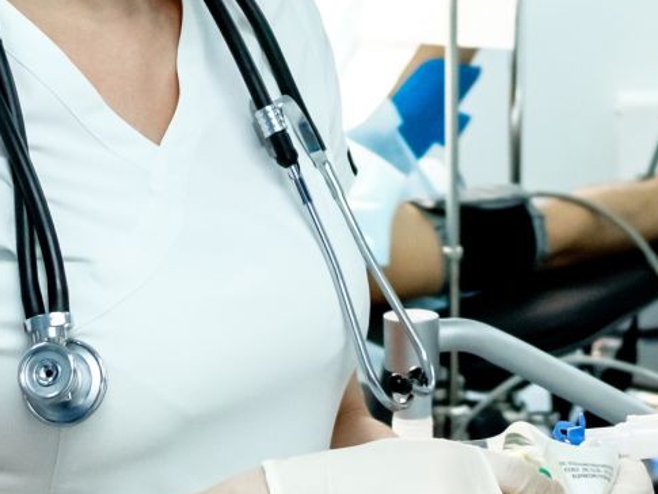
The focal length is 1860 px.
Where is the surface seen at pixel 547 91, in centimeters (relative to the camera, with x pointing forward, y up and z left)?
(459, 38, -54)

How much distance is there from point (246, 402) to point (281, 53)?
0.84 ft

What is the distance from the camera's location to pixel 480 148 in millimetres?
4566

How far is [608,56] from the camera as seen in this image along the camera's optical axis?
460 cm

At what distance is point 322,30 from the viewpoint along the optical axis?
1315mm

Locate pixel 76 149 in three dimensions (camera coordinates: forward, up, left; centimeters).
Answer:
(105, 5, 14)

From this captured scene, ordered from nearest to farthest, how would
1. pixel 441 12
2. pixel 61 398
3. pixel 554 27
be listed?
1. pixel 61 398
2. pixel 441 12
3. pixel 554 27

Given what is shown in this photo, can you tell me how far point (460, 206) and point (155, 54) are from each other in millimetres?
1221

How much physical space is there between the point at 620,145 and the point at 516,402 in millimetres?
1586

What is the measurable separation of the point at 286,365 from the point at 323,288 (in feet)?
0.19

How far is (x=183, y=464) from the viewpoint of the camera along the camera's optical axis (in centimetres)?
104

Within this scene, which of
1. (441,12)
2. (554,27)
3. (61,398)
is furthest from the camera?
(554,27)

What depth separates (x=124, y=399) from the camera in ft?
3.28

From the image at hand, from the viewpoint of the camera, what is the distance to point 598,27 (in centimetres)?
458

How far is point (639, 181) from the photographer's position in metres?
2.60

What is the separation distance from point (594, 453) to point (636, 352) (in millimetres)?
1735

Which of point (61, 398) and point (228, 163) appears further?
point (228, 163)

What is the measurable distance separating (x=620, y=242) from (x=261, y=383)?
1.47m

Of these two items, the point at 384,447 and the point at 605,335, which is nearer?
the point at 384,447

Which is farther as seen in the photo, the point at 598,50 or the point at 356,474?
the point at 598,50

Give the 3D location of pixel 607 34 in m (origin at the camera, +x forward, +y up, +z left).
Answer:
(4.59, 0.53, -0.69)

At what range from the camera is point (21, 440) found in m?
0.99

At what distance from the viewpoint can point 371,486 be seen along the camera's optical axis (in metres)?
0.95
